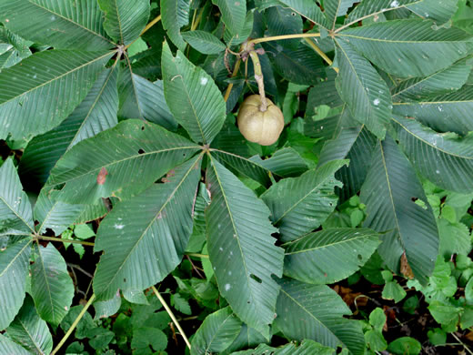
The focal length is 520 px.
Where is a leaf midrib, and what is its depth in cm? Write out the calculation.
Pixel: (119, 161)
Edge pixels: (45, 185), (197, 147)
Span in pixels = √((197 − 45)² + (185 − 147)²) = 157 px
Real span ≈ 13.0 cm
Depth = focal length × real span ÷ span in pixels = 520 × 13.0 ÷ 157 = 43.1 cm
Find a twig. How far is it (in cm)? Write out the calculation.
Pixel: (282, 37)
Edge pixels: (248, 41), (319, 34)
Span in pixels = √((319 − 248)² + (41 − 34)²) = 71 px
Real span ≈ 6.9 cm
Depth = focal length × real span ÷ span in pixels = 520 × 6.9 ÷ 71 = 50.5 cm
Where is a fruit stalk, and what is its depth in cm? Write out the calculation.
Pixel: (258, 79)
Edge pixels: (253, 50), (265, 110)
Span in pixels = √((265 − 253)² + (110 − 50)²) = 61 px
Real span ≈ 5.8 cm
Depth = focal length × real span ÷ span in pixels = 520 × 5.8 ÷ 61 = 49.4 cm
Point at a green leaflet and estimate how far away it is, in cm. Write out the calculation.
Pixel: (242, 248)
Edge pixels: (215, 160), (264, 331)
Span in pixels = √((264 − 215)² + (331 − 160)²) = 178 px
Real span ≈ 15.2 cm
Depth = focal length × real span ÷ span in pixels = 520 × 15.2 ÷ 178 = 44.4 cm
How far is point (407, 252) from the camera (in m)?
0.52
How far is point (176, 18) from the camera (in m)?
0.45
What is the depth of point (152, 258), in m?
0.44
